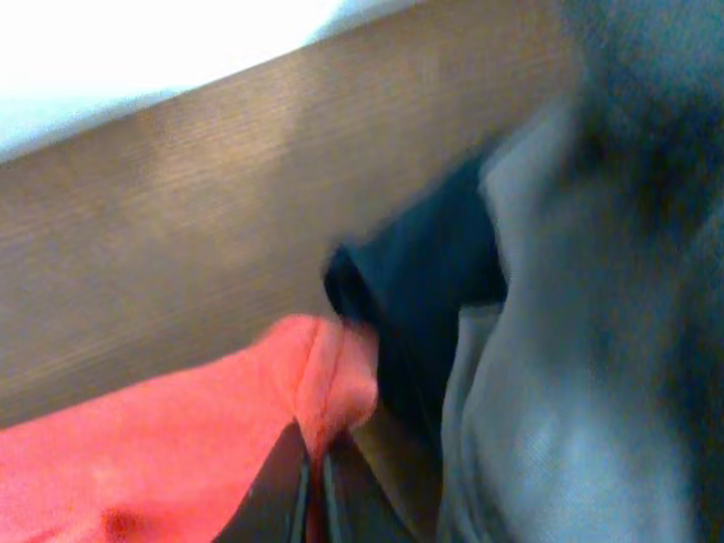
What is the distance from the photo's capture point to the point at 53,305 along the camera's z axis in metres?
0.158

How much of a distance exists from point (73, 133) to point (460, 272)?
0.156 meters

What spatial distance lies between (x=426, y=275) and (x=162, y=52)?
0.130m

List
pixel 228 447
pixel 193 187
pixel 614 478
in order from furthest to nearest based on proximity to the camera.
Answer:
pixel 193 187 > pixel 228 447 > pixel 614 478

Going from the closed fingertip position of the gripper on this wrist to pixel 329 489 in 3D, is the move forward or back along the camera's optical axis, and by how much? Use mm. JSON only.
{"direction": "back", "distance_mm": 27}

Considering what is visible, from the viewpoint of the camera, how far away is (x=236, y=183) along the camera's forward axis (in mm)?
166

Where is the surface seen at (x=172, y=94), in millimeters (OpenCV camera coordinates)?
(-71, -66, 176)

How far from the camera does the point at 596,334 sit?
0.074m

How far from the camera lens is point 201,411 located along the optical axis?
14.6 cm

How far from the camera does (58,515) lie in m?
0.140

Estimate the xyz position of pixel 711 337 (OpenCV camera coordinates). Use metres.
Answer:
(0.045, 0.008, 0.067)

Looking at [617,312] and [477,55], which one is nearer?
[617,312]

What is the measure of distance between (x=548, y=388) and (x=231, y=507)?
108 mm

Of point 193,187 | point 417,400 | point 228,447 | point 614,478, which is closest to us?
point 614,478

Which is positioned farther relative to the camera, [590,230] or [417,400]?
[417,400]

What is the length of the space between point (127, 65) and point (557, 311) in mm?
166

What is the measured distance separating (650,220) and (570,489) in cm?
4.1

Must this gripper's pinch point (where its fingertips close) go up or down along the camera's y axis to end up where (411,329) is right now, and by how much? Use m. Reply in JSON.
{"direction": "up", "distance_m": 0.022}

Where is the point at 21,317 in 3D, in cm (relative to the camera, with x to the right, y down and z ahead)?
(-11.7, 1.6, 15.7)

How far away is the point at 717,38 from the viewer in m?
0.068

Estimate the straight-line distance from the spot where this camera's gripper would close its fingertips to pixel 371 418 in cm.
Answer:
5.0

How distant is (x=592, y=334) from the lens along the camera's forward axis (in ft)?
0.241

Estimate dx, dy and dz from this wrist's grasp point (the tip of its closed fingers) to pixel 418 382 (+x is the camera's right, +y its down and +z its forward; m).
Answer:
(0.022, -0.010, 0.016)

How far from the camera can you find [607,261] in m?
0.079

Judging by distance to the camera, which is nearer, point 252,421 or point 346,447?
point 346,447

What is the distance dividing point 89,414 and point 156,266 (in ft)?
0.169

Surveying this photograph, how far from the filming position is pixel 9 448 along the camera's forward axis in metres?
0.145
